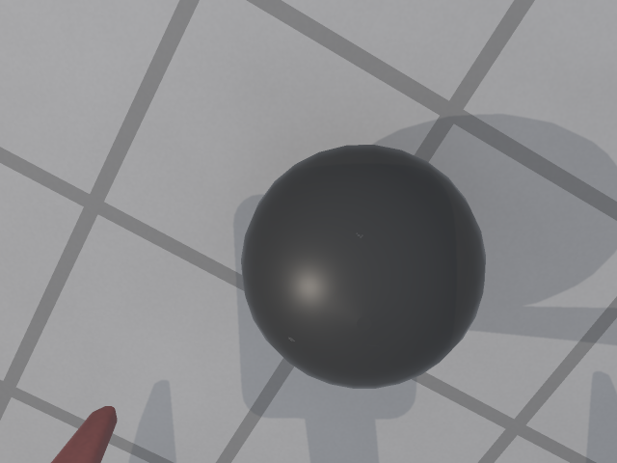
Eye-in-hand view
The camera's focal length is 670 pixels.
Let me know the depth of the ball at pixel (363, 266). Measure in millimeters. 91 millimeters
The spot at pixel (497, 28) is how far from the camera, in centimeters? 11.5 centimeters
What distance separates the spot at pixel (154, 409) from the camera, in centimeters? 14.8 centimeters
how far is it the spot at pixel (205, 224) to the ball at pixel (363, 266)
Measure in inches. 1.9 inches
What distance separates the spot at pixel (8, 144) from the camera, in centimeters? 12.8 centimeters
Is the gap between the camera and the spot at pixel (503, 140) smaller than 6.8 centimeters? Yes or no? no
